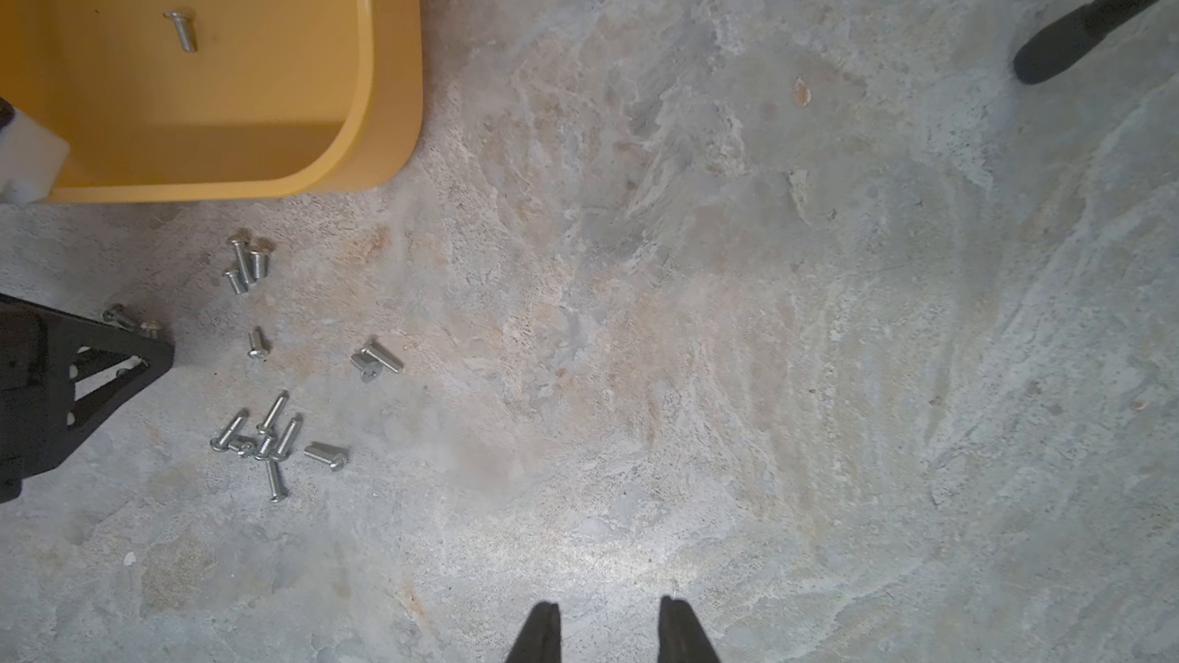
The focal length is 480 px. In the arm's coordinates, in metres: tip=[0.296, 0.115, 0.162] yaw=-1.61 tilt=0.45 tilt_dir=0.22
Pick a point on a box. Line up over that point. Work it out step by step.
Box: pixel (383, 59)
Going straight down, the gripper lands at: (648, 447)
Gap right in the picture ~ -0.099 m
Gap up in the picture ~ 0.151 m
Picture right, in the arm's axes = (cos(yaw), sin(yaw)) = (cos(-1.61), sin(-1.61)) = (-0.039, -0.999)
Picture up, in the arm's axes = (-sin(yaw), cos(yaw)) = (0.999, -0.039)
Move = gap right * picture right + gap up * picture up = -0.099 * (-0.039, -0.999) + 0.151 * (0.999, -0.039) = (0.155, 0.093) m
Target = tip + move = (0.296, 0.115) + (0.155, 0.093) = (0.451, 0.208) m
Length of the move = sqrt(0.155**2 + 0.093**2) = 0.181 m
Lined up already (within 0.02 m)? 0.181 >= 0.02, so no
